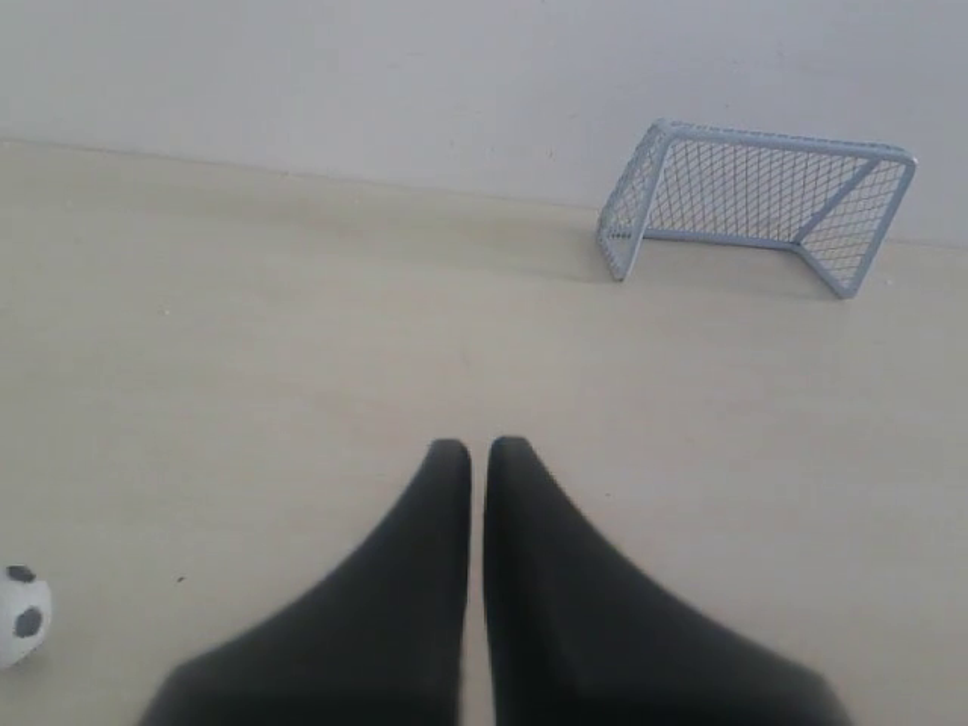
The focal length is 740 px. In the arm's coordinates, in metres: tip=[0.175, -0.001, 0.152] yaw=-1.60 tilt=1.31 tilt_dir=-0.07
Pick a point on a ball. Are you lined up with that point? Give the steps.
Ball: at (23, 614)
Going straight down, the gripper lands: below the picture
Offset right in the picture ≈ -0.143 m
Offset up in the picture ≈ 0.082 m
Picture right, in the arm's axes = (cos(yaw), sin(yaw)) = (cos(-1.60), sin(-1.60)) = (-0.029, -1.000)
Picture up, in the arm's axes = (-sin(yaw), cos(yaw)) = (1.000, -0.029)
Move = offset right * picture right + offset up * picture up = -0.143 * (-0.029, -1.000) + 0.082 * (1.000, -0.029) = (0.086, 0.141) m
Goal = tip + move = (0.175, -0.001) + (0.086, 0.141) = (0.261, 0.140) m
Length of the move = sqrt(0.086^2 + 0.141^2) = 0.165 m
Lined up (within 0.02 m)? 0.165 >= 0.02, so no
